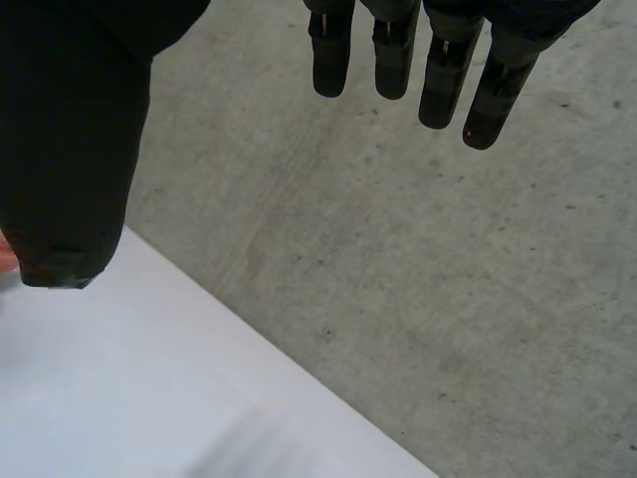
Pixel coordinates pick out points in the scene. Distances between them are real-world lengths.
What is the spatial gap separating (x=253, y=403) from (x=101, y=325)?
8.21 inches

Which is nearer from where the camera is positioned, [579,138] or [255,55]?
[579,138]

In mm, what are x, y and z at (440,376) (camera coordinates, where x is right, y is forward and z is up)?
(194, 604, -218)

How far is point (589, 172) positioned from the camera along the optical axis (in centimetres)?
54.7

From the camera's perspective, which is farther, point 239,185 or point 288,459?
point 239,185

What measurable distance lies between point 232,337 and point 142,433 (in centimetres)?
26.3

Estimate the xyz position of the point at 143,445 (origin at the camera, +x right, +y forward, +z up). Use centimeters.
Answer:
(-15.4, 35.0, -18.9)

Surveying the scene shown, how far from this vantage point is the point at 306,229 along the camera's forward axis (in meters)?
0.671

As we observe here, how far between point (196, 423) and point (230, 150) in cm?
46.6

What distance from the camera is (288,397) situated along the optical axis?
1.828 feet

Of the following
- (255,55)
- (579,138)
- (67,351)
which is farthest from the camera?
(255,55)

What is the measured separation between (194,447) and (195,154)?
0.517m

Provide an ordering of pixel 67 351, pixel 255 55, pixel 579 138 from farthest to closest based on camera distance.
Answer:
pixel 255 55
pixel 579 138
pixel 67 351

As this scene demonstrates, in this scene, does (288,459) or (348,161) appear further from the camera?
(348,161)

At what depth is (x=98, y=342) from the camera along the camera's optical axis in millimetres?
434

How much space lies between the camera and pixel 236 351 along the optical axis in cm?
59.1

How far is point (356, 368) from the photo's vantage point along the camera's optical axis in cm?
64.4

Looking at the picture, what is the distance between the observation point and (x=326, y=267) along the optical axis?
25.97 inches

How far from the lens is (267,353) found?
0.644 metres

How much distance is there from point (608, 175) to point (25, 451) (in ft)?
2.349

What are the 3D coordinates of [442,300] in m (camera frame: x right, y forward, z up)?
(0.196, 0.605, -0.099)

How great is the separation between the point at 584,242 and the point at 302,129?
1.520 feet

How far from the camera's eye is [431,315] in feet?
1.998
